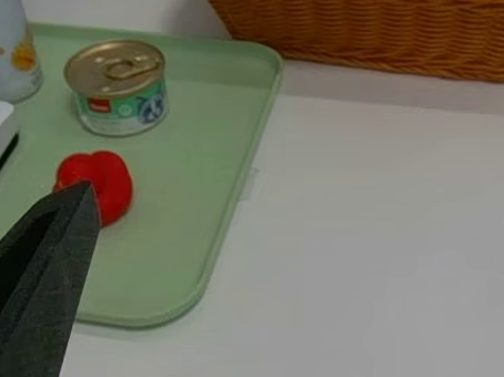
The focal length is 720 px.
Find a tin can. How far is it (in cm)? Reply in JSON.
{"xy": [112, 72], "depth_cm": 46.6}
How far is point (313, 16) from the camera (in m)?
0.50
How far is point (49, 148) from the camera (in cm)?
46.3
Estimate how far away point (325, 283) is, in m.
0.39
